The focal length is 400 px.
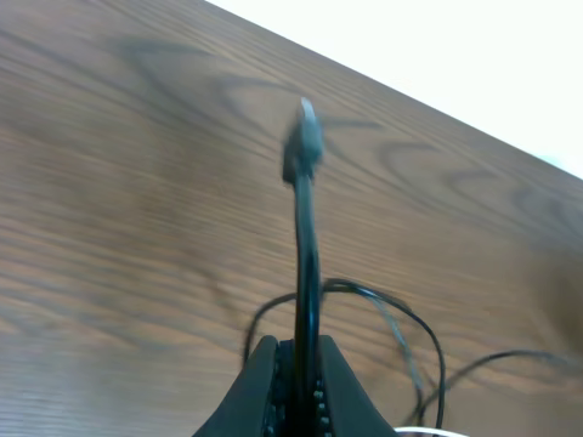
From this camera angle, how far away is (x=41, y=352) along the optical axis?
0.271 meters

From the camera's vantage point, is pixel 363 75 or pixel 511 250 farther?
pixel 511 250

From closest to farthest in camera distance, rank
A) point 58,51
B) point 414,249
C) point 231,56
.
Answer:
point 58,51 < point 231,56 < point 414,249

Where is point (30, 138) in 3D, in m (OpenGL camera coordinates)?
(-0.201, 0.061, -0.306)

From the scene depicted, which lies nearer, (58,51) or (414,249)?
(58,51)

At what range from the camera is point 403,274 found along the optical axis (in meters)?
0.428

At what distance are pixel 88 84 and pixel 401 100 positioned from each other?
1.185ft

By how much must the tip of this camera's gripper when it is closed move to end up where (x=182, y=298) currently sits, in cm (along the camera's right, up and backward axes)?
(-8.9, -3.1, -22.6)

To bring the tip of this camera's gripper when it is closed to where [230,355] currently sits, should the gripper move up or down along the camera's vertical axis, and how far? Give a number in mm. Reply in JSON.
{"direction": "down", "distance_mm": 78}

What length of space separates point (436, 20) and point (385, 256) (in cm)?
25.4

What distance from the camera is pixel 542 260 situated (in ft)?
1.787

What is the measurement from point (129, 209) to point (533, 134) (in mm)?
557

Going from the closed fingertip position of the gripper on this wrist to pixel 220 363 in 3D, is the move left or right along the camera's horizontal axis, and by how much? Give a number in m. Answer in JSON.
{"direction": "left", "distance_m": 0.058}

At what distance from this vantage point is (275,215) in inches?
14.94

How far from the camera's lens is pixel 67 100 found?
1.068ft

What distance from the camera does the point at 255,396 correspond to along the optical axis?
0.215 ft

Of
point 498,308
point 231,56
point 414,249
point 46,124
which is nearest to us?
point 46,124

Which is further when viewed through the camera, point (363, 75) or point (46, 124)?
point (363, 75)

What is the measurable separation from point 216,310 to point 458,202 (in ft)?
1.115

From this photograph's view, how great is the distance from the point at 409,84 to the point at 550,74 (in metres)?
0.162

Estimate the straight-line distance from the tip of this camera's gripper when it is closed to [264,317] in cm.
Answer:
25.8

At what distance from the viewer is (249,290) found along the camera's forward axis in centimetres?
34.7

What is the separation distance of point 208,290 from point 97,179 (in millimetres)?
127

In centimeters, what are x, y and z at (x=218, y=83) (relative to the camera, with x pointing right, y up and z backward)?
(-7.3, 13.5, -39.3)

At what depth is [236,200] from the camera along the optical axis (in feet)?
1.202

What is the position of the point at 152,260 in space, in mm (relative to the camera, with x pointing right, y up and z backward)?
(-112, -34, -319)

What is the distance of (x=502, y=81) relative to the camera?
477 millimetres
